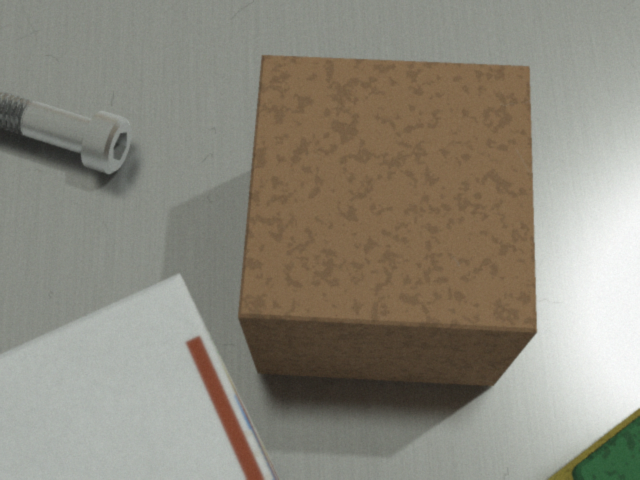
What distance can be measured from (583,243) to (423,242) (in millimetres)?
88

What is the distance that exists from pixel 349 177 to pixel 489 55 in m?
0.109

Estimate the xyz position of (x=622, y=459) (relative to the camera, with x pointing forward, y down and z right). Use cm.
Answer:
(22.5, 5.4, 7.5)

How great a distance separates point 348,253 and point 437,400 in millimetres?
72

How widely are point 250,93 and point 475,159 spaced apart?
104 millimetres

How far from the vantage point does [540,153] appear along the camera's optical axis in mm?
296

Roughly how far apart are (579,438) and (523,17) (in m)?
0.144

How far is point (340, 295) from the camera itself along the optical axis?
21.4 cm

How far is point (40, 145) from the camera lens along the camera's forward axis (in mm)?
299

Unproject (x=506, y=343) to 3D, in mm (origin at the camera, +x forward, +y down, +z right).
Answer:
(222, 25, 45)

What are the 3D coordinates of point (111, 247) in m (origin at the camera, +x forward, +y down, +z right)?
(0.286, 0.002, -0.066)

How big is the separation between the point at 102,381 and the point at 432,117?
147 millimetres

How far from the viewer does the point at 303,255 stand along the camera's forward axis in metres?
0.218

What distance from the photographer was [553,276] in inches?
11.07

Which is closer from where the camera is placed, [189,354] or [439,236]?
[189,354]

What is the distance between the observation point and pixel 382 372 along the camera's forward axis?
0.853 ft

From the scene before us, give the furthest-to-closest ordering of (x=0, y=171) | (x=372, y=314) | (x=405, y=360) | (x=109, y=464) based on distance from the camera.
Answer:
(x=0, y=171), (x=405, y=360), (x=372, y=314), (x=109, y=464)

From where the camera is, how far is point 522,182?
224 millimetres

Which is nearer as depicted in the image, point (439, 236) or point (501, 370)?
point (439, 236)

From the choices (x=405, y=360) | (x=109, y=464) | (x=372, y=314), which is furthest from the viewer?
(x=405, y=360)

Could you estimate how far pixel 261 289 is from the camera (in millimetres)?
215

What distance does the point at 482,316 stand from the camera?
0.212 meters

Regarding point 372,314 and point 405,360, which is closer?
point 372,314
